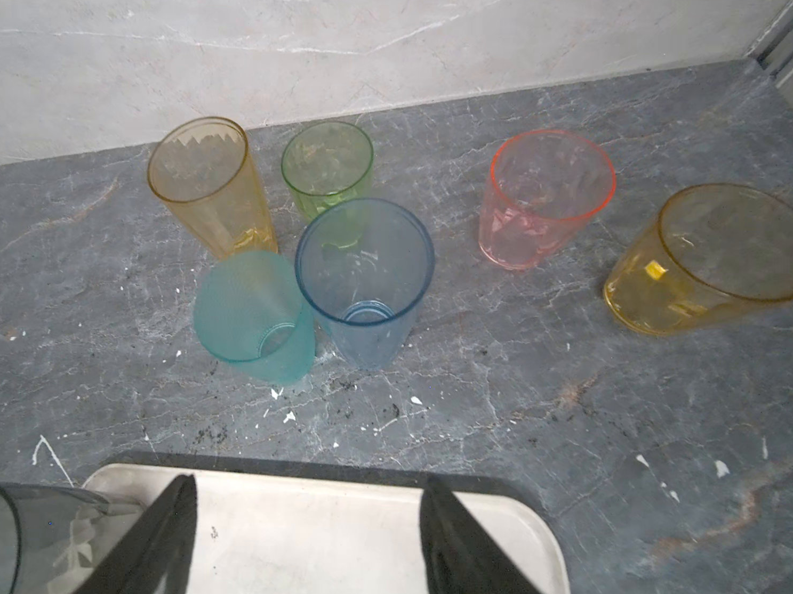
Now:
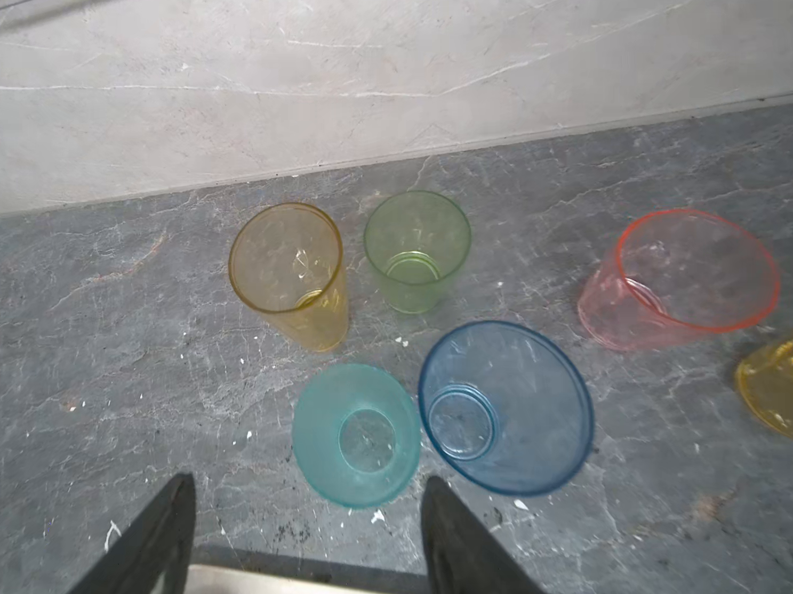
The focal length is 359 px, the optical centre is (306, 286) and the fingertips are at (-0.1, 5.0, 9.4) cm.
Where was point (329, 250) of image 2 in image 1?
[235, 151]
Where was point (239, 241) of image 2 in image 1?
[159, 148]
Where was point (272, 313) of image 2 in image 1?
[180, 203]
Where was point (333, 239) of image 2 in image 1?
[241, 144]
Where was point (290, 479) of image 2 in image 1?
[213, 390]
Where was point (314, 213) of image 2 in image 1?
[227, 126]
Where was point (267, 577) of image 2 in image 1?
[183, 471]
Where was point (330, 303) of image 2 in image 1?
[239, 204]
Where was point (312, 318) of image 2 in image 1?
[219, 213]
